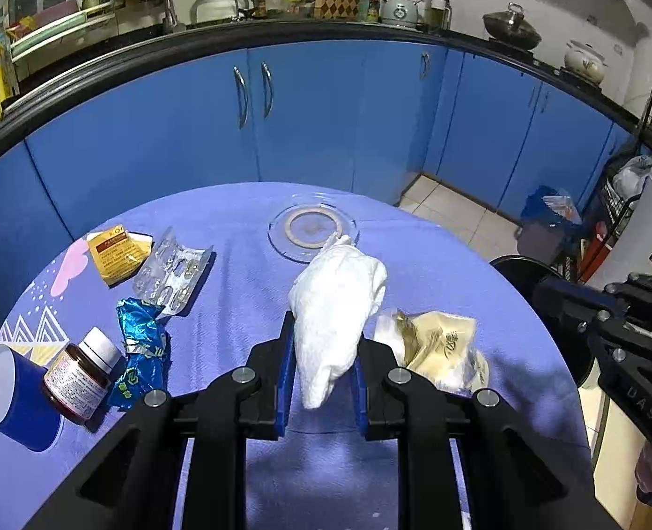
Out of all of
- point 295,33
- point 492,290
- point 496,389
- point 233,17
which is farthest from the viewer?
point 233,17

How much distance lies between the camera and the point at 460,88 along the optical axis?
3.419ft

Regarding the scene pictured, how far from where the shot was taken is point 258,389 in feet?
0.25

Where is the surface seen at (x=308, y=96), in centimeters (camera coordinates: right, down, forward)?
(-3.6, -35.9, 54.2)

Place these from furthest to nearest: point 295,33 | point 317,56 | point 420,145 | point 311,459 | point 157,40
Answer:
point 420,145
point 317,56
point 295,33
point 157,40
point 311,459

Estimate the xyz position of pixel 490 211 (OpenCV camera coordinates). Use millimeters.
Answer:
(864, -273, 1327)

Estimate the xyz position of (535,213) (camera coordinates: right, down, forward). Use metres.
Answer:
(0.895, -0.207, 0.983)

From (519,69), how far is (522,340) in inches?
48.73

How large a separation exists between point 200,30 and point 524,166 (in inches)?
53.20

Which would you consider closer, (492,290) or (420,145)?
(492,290)

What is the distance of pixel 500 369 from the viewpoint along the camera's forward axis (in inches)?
7.32

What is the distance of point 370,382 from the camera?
80mm

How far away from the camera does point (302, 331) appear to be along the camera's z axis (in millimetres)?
94

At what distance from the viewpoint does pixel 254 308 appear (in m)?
0.22

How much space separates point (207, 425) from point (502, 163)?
1474mm

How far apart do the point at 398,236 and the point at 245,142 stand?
1.186 feet

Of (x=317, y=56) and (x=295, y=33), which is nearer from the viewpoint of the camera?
(x=295, y=33)

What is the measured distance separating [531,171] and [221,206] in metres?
1.35

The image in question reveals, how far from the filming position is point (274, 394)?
7.5 centimetres

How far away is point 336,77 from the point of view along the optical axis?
0.57 meters

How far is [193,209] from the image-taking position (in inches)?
11.72

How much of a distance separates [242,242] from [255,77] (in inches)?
13.55

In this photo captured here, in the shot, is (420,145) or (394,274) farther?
(420,145)
